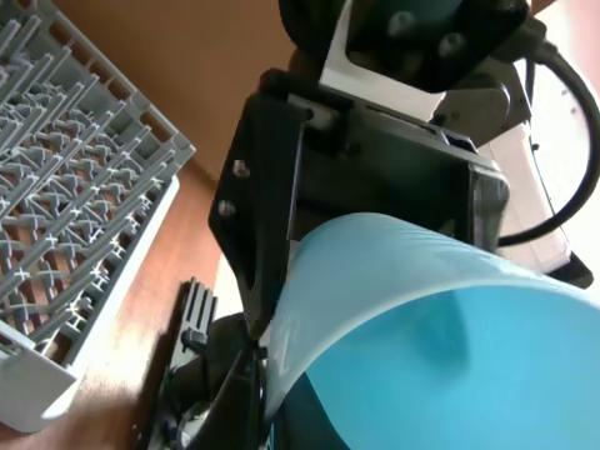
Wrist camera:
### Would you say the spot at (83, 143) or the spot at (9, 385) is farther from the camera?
the spot at (83, 143)

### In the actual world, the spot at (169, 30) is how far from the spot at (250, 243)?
68.5 centimetres

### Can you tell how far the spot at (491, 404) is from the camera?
12.0 centimetres

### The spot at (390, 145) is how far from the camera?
15.9 centimetres

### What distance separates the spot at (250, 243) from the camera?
14.8 centimetres

